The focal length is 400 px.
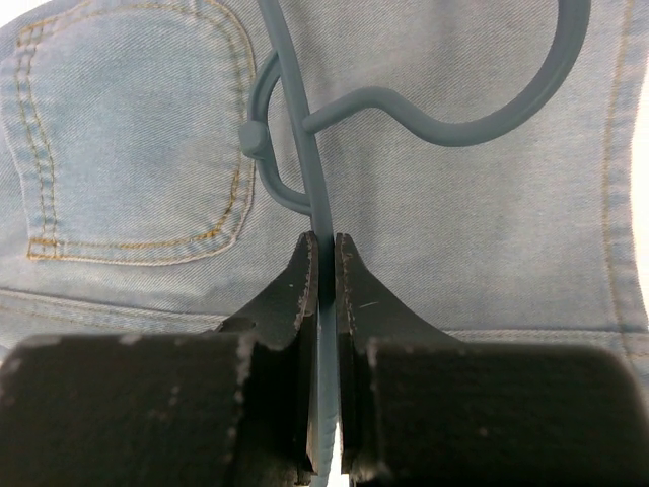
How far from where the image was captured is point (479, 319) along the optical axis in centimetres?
19.2

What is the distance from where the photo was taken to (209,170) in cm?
19.2

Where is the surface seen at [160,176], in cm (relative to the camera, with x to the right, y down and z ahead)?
(-8.0, -3.8, 19.2)

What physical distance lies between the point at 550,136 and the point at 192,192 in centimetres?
17.1

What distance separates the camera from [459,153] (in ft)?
0.592

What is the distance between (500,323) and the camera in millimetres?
191

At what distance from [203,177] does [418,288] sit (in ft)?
0.392

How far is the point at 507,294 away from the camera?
188 millimetres

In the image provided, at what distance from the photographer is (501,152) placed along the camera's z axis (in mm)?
181

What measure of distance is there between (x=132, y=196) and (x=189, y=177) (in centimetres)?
3.0

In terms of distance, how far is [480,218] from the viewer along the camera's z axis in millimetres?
185

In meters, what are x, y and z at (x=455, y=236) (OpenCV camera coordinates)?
(0.063, -0.008, 0.187)

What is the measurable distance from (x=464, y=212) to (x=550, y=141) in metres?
0.050

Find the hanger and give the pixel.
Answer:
[378, 95]

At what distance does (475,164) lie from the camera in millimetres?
182
